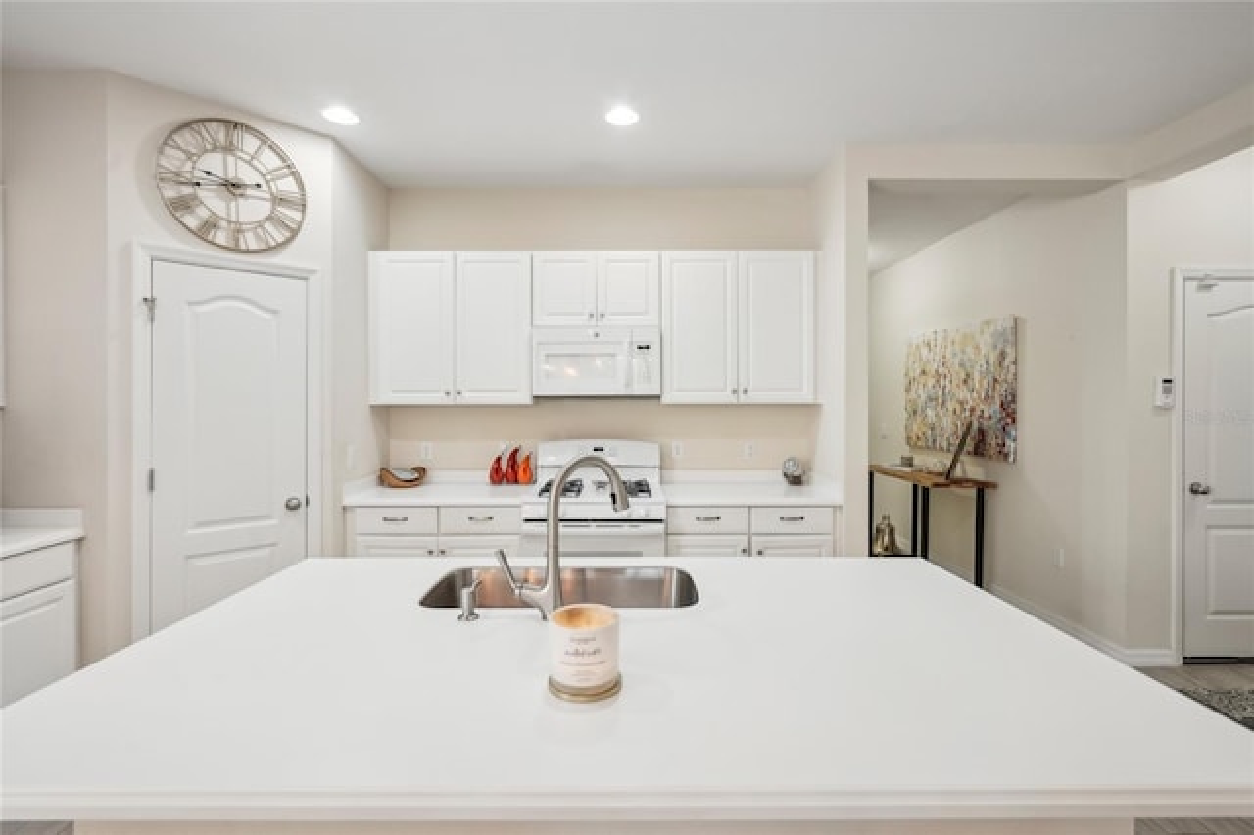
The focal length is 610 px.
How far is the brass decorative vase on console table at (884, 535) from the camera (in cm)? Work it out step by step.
Edges: (886, 514), (886, 556)
True size ≈ 29.2 cm
Size in the image = 556 − 514 = 42 px
Depth = focal length × true size / size in the image = 610 × 29.2 / 42 = 424.1 cm
